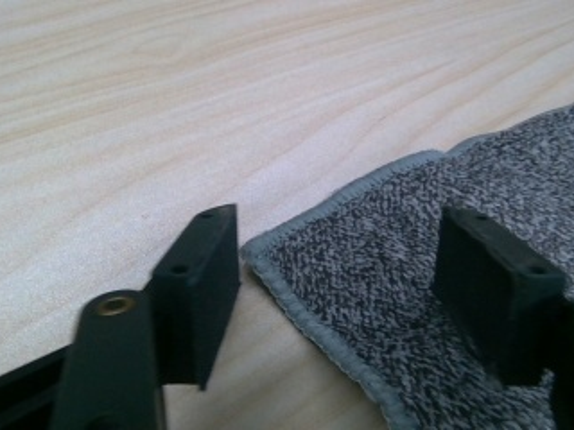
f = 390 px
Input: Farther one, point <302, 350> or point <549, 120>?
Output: That's point <549, 120>.
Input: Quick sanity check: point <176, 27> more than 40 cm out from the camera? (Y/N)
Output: N
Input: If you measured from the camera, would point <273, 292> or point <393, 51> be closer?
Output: Point <273, 292> is closest.
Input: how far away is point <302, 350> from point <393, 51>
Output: Roughly 12.7 cm.
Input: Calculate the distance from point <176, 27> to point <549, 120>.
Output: Estimated: 15.2 cm.
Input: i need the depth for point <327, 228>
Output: 11.9 cm or so.
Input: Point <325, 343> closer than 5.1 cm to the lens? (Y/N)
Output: N
